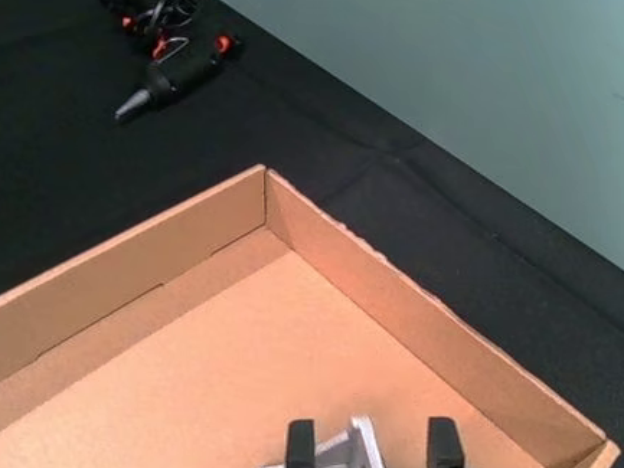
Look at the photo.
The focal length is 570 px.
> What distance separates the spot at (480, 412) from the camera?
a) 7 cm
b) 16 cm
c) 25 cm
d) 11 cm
c)
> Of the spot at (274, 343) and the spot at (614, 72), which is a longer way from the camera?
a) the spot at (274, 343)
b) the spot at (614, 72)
b)
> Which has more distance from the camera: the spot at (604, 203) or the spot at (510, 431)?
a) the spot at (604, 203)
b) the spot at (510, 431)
a)
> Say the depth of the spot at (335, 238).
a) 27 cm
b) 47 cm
a)
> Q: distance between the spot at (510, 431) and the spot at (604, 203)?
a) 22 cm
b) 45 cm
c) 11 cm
b)
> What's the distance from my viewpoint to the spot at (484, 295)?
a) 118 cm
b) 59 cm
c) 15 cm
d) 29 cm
d)
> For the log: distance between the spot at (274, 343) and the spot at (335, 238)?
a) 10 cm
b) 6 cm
b)
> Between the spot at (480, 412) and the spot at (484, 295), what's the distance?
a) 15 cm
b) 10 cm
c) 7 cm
c)
